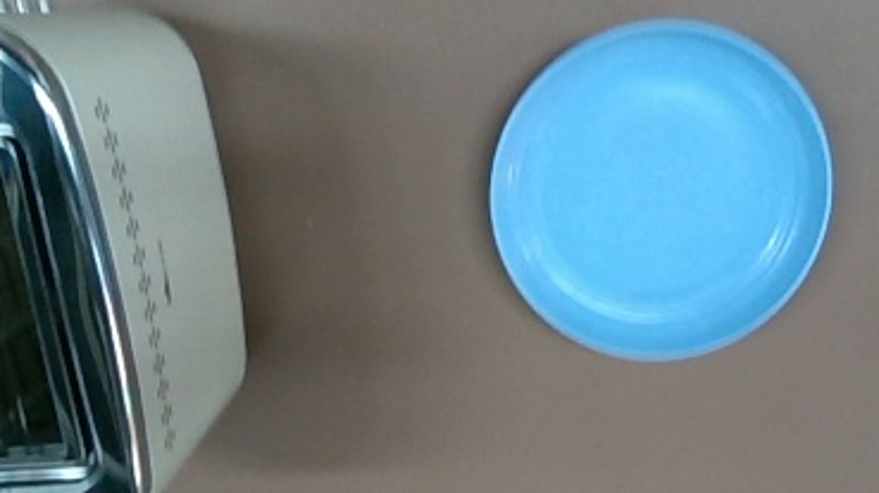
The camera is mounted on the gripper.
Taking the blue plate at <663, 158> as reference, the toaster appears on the left side in the photo.
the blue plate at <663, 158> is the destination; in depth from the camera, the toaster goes farther
